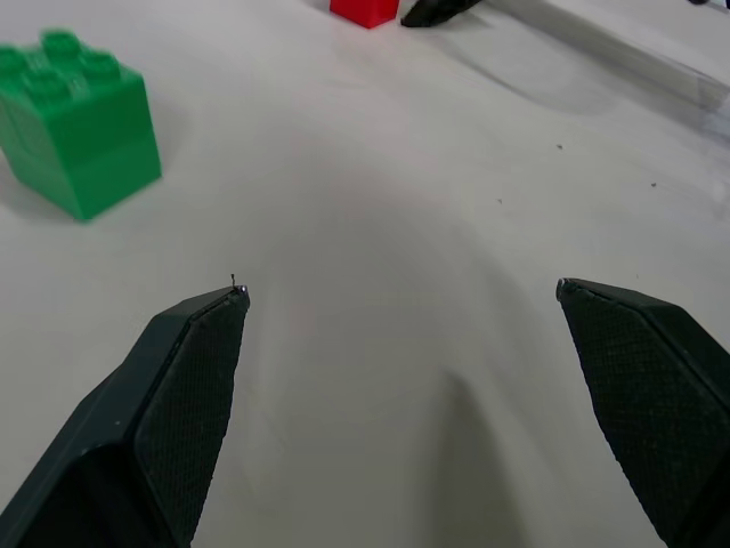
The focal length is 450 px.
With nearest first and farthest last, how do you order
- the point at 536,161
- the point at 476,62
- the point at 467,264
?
the point at 467,264
the point at 536,161
the point at 476,62

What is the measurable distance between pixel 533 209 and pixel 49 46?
0.583ft

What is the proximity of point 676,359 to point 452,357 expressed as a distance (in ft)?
0.240

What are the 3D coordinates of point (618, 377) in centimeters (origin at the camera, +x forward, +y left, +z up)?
(7.9, -4.5, -1.8)

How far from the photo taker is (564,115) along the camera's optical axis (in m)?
0.248

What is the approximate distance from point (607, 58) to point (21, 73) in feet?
1.094

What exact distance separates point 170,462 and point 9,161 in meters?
0.138

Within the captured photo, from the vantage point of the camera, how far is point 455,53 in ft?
0.895

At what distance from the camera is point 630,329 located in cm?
7.6

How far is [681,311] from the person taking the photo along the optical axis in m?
0.074

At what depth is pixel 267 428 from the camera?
11.1 cm

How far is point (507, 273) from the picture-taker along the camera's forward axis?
0.160 m

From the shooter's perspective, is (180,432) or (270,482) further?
(270,482)

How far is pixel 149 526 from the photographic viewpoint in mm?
60

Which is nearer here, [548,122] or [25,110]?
[25,110]

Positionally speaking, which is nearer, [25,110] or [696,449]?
[696,449]

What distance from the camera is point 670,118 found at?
0.894 ft

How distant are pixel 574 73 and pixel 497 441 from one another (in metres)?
0.256

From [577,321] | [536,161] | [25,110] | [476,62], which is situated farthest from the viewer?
[476,62]

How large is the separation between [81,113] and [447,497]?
14.5 cm

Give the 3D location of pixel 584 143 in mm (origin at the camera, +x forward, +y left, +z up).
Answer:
(234, -115, 70)

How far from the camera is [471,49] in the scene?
0.914ft

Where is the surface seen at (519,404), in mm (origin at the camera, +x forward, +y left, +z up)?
(128, -44, -37)
